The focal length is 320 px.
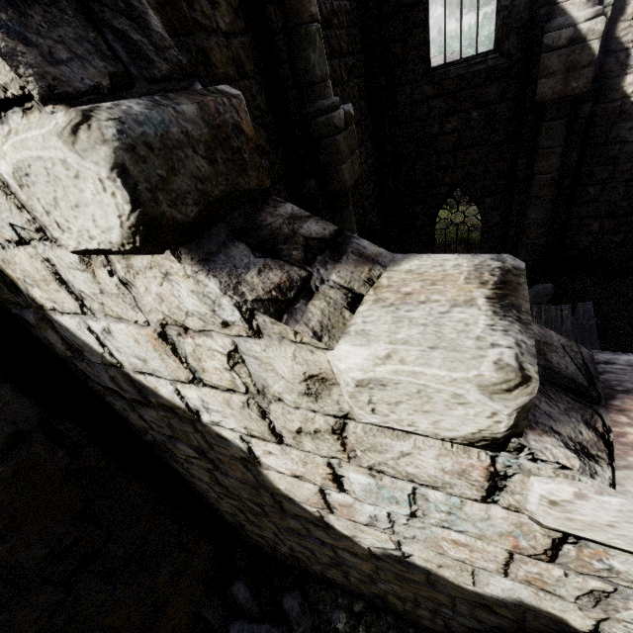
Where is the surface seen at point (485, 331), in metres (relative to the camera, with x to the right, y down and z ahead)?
(0.57, 0.05, 1.08)

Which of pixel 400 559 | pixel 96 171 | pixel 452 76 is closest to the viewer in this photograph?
pixel 96 171

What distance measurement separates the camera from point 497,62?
7.66 metres

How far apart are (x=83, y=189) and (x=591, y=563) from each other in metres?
2.66

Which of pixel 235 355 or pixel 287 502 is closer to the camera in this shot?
pixel 235 355

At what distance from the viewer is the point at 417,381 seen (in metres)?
1.07

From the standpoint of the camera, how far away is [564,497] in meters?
1.17

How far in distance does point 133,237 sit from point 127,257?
18 centimetres

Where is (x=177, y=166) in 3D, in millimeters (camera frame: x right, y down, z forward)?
(-505, -544, 1149)

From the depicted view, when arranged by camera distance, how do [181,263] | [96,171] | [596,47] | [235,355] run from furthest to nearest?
[596,47] → [235,355] → [181,263] → [96,171]

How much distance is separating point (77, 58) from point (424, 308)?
58.9 inches

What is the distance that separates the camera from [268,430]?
6.26 ft

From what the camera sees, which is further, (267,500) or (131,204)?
(267,500)

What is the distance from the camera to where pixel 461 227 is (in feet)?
50.7

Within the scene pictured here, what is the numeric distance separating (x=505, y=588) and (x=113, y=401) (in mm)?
3287

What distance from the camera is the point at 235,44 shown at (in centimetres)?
419

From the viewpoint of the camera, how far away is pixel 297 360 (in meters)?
1.32

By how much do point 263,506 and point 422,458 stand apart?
92.6 inches

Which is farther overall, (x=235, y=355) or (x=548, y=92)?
(x=548, y=92)

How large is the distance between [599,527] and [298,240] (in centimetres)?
170

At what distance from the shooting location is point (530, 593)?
2.01 metres

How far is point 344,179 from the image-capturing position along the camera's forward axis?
572 cm

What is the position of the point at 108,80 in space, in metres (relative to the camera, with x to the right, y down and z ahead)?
(-0.74, -0.84, 1.13)
